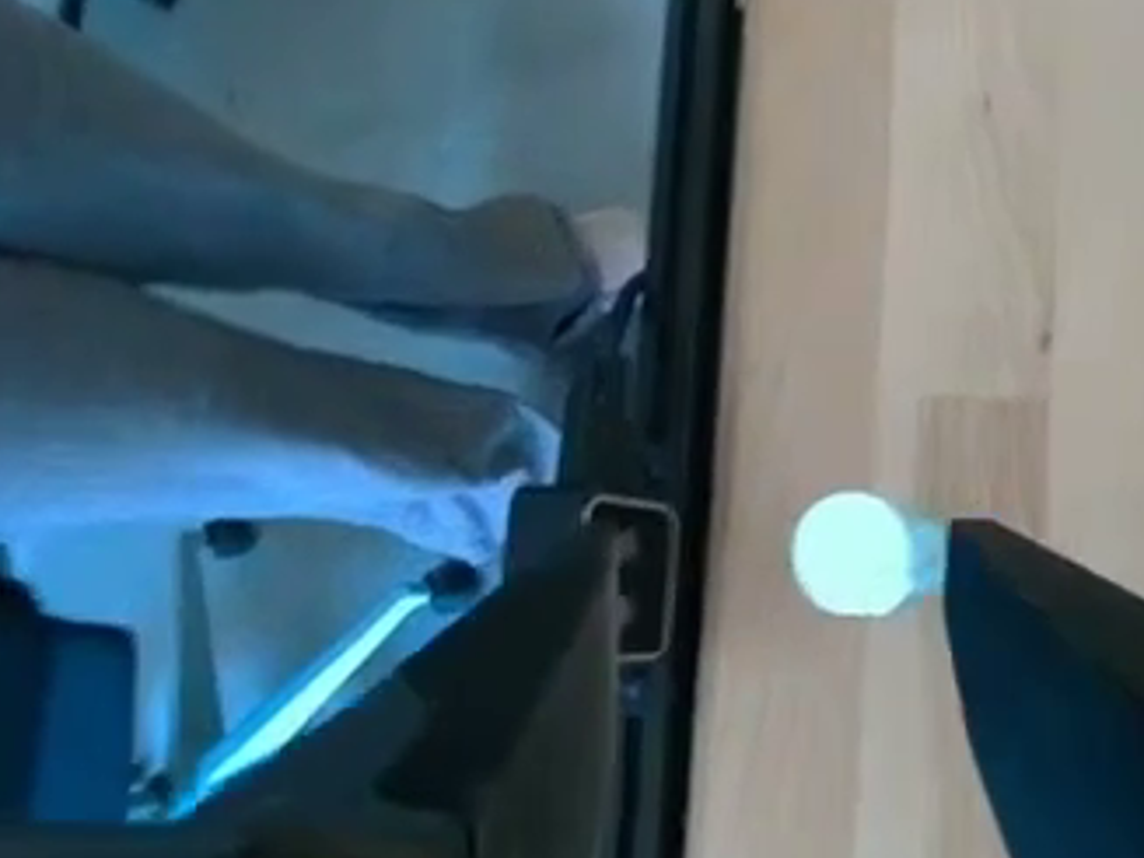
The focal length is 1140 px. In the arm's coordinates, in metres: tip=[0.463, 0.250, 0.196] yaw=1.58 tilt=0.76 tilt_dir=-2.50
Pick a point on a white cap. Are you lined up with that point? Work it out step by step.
White cap: pixel (858, 558)
Where the gripper would land, going straight down: (1134, 620)
Error right in the image ≈ -0.047 m
Error up in the image ≈ 0.012 m
Image right, in the arm's axes = (cos(yaw), sin(yaw)) = (cos(1.58), sin(1.58)) = (-0.009, 1.000)
Image up, in the arm's axes = (-sin(yaw), cos(yaw)) = (-1.000, -0.009)
Move = error right × image right + error up × image up = -0.047 × (-0.009, 1.000) + 0.012 × (-1.000, -0.009) = (-0.012, -0.047) m
Goal = tip + move = (0.463, 0.250) + (-0.012, -0.047) = (0.451, 0.203) m
Length of the move = √((-0.012)² + (-0.047)²) = 0.049 m
Lined up (within 0.02 m)? 0.049 ≥ 0.02, so no
